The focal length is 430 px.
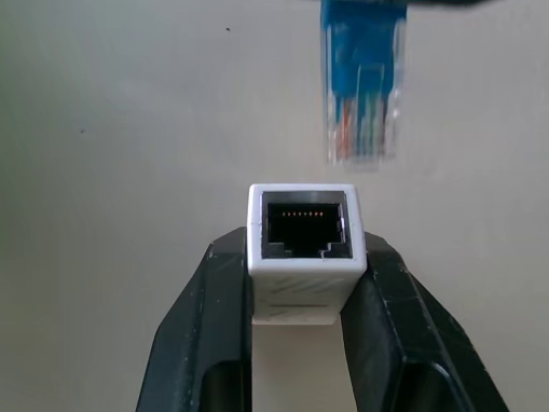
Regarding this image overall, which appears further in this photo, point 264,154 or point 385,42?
point 264,154

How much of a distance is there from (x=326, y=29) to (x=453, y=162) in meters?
0.06

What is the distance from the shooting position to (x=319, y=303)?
0.09m

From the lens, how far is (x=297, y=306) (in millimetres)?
88

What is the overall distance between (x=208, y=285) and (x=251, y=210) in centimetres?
1.7

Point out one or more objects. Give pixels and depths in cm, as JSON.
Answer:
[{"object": "white coupler", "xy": [303, 250], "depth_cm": 8.2}]

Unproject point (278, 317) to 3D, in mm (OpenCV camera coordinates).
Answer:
(1, 24, 92)

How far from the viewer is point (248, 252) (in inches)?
3.04

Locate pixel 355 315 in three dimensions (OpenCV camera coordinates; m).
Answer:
(0.015, 0.021, 0.081)

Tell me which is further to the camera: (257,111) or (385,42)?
(257,111)

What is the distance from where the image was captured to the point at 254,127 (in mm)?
113

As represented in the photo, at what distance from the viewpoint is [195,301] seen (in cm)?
6.9

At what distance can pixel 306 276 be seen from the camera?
0.08 metres

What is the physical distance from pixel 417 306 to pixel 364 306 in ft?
0.03

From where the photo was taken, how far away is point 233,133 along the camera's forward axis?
11.3 centimetres

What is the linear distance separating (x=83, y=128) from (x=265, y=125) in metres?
0.05

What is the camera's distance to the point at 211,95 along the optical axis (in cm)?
11.4
